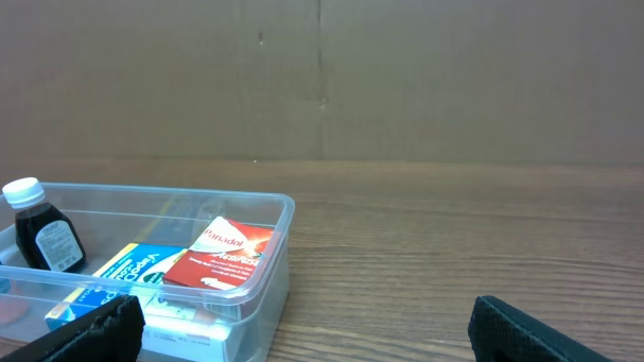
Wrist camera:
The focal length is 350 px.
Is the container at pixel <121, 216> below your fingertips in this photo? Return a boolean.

false

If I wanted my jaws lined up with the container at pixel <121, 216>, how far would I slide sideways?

7.9 inches left

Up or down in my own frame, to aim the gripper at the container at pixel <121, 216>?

down

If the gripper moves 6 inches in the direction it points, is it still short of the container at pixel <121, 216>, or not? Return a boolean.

true

